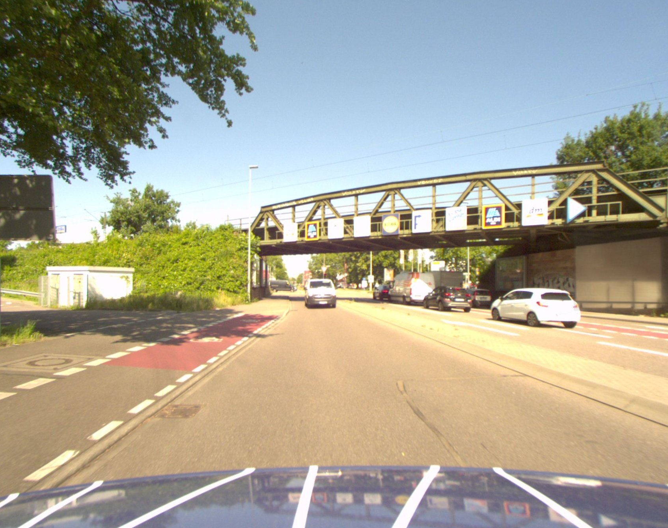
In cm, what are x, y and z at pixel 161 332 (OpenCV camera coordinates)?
(-560, 221, 1116)

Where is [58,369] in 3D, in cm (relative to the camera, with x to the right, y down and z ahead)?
(-510, 194, 621)

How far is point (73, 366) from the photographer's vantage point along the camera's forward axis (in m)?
6.55

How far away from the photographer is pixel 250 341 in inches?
413

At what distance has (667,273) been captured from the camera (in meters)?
18.8

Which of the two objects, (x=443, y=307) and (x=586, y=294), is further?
(x=586, y=294)

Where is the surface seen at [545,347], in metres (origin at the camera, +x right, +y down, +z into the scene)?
(5.41, 2.19, 9.48)

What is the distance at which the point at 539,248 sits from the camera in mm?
30712

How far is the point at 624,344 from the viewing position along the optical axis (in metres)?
10.8

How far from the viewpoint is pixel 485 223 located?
2328 centimetres

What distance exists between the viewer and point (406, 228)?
1073 inches

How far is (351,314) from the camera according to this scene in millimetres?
19369

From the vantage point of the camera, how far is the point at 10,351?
286 inches

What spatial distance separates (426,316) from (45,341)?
15502 millimetres

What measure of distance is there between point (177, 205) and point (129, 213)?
1078 cm

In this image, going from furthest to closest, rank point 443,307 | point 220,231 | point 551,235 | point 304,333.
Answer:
1. point 220,231
2. point 551,235
3. point 443,307
4. point 304,333

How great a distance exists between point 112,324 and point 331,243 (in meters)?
19.2

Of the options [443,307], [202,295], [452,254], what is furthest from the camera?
[452,254]

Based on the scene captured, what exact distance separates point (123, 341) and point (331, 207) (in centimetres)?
2140

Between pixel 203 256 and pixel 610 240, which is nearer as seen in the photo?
pixel 610 240

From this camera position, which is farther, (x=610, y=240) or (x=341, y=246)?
(x=341, y=246)

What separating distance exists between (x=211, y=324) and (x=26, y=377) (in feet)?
26.9

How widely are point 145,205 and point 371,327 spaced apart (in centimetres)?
6542
